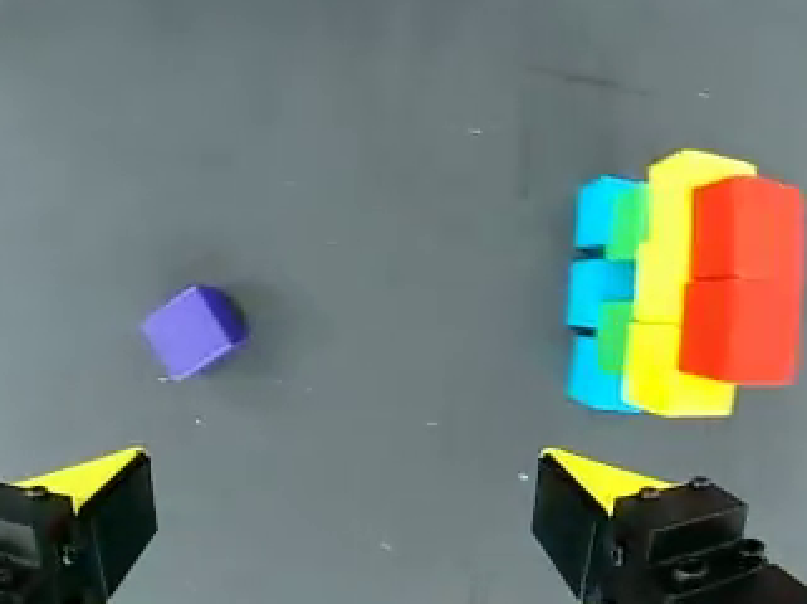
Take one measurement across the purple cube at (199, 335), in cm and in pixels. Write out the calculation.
Real span ≈ 3.0 cm
Endpoints: (177, 297), (214, 360)
Apparent span = √((214 - 177)² + (360 - 297)²) = 73 px
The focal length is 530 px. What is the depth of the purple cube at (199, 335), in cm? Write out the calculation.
Depth = focal length × real span / apparent span = 530 × 3.0 / 73 = 21.8 cm
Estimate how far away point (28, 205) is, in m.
0.246
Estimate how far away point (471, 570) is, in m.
0.229
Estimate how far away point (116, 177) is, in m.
0.245
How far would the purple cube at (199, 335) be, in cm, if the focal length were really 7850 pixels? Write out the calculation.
Depth = focal length × real span / apparent span = 7850 × 3.0 / 73 = 322.6 cm
